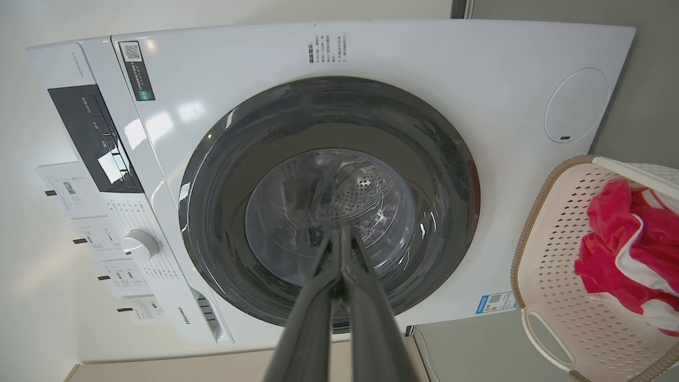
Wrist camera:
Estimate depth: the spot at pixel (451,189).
42 centimetres
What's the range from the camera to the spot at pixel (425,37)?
32 centimetres
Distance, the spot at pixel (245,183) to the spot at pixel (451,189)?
32 centimetres
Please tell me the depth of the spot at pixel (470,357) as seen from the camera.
95 centimetres
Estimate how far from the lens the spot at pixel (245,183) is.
40 centimetres
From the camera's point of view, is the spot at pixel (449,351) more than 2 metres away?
No
